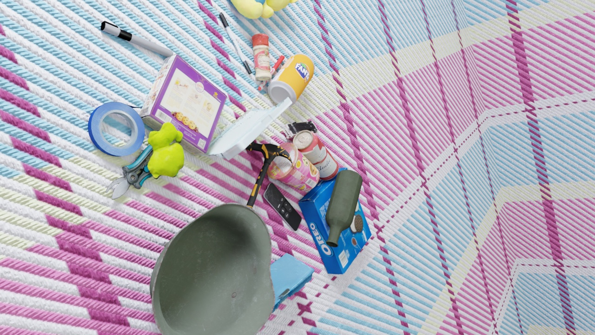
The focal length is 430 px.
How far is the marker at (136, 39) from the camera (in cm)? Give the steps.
Opposite edges: (101, 24), (173, 54)
Physical span parallel to the image plane ≈ 14.6 cm
Span in pixels = √((173 − 101)² + (54 − 24)²) = 78 px
Distance from the camera = focal length × physical span ÷ span in pixels = 430 × 14.6 ÷ 78 = 80.5 cm
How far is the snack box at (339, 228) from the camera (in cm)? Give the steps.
Opposite edges: (321, 180), (354, 258)
Physical span parallel to the image plane ≈ 23.9 cm
Span in pixels = √((354 − 321)² + (258 − 180)²) = 85 px
Distance from the camera = focal length × physical span ÷ span in pixels = 430 × 23.9 ÷ 85 = 120.9 cm
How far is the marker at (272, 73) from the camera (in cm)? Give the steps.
Opposite edges: (284, 56), (258, 90)
Physical span parallel to the image plane ≈ 11.0 cm
Span in pixels = √((284 − 258)² + (90 − 56)²) = 43 px
Distance from the camera = focal length × physical span ÷ span in pixels = 430 × 11.0 ÷ 43 = 110.0 cm
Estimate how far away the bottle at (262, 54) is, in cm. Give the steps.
Opposite edges: (259, 33), (263, 81)
Physical span parallel to the image plane ≈ 11.6 cm
Span in pixels = √((263 − 259)² + (81 − 33)²) = 48 px
Distance from the camera = focal length × physical span ÷ span in pixels = 430 × 11.6 ÷ 48 = 103.9 cm
